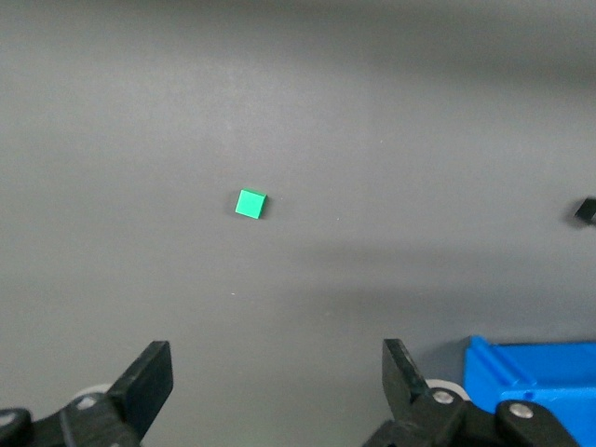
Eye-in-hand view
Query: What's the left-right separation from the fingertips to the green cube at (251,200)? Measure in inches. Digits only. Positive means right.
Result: -2.6
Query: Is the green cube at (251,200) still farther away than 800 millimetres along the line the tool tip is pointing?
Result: no
